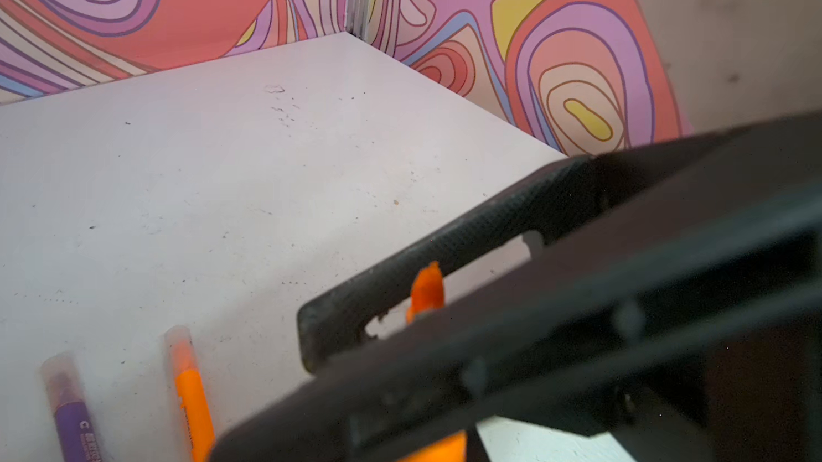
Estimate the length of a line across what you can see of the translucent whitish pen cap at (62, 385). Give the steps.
Actual size ≈ 3.3 cm
Edge pixels: (54, 356), (68, 403)
Apparent size = √((68 − 54)² + (403 − 356)²) = 49 px
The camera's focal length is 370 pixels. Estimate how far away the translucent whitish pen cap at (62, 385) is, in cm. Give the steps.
Distance from the camera = focal length × actual size / apparent size = 370 × 3.3 / 49 = 24.9 cm
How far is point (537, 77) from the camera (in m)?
0.658
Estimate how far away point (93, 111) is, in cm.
43.7
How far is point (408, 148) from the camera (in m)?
0.527
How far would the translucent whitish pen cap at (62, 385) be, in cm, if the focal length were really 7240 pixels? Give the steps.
Distance from the camera = focal length × actual size / apparent size = 7240 × 3.3 / 49 = 487.6 cm
